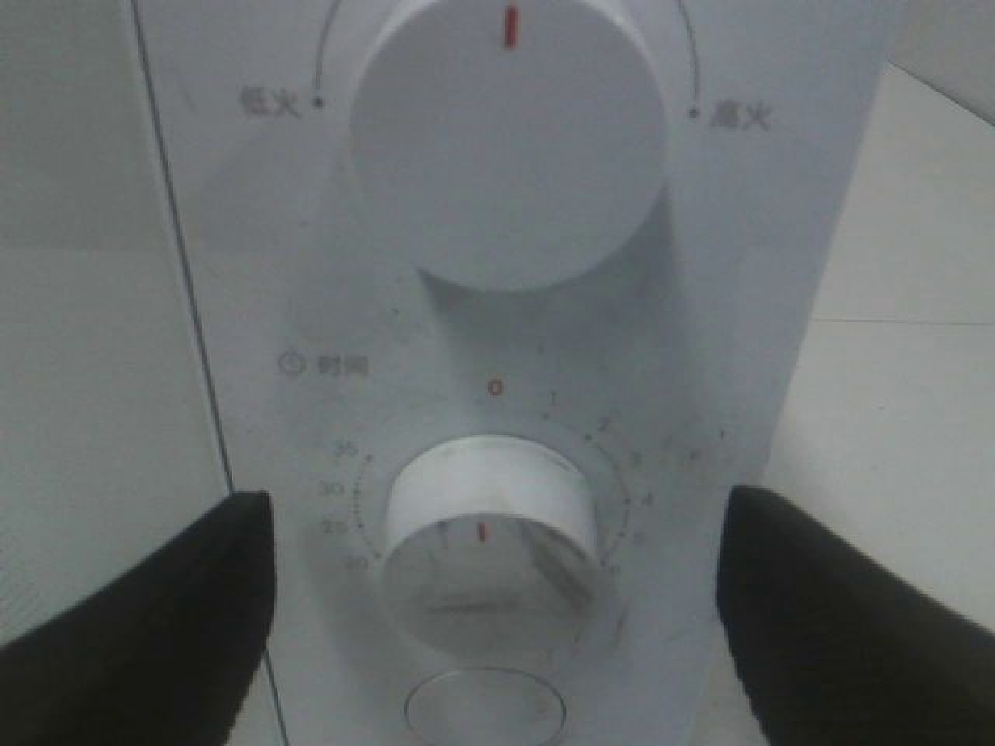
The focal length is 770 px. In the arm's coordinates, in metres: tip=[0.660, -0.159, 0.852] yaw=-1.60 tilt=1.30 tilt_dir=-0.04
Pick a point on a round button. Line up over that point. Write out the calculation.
Round button: pixel (468, 706)
Where the gripper would land: (498, 544)
Gap right in the picture ≈ -0.001 m
Gap up in the picture ≈ 0.013 m (measured parallel to the ground, though from here the point appears below the landing spot)
Picture right, in the arm's axes = (cos(yaw), sin(yaw)) = (cos(-1.60), sin(-1.60)) = (-0.029, -1.000)
Picture up, in the arm's axes = (-sin(yaw), cos(yaw)) = (1.000, -0.029)
Move = gap right * picture right + gap up * picture up = -0.001 * (-0.029, -1.000) + 0.013 * (1.000, -0.029) = (0.013, 0.001) m
Goal = tip + move = (0.660, -0.159) + (0.013, 0.001) = (0.673, -0.158) m
Distance to move = sqrt(0.013^2 + 0.001^2) = 0.013 m
Lined up before the move (within 0.02 m)? 0.013 < 0.02, so yes
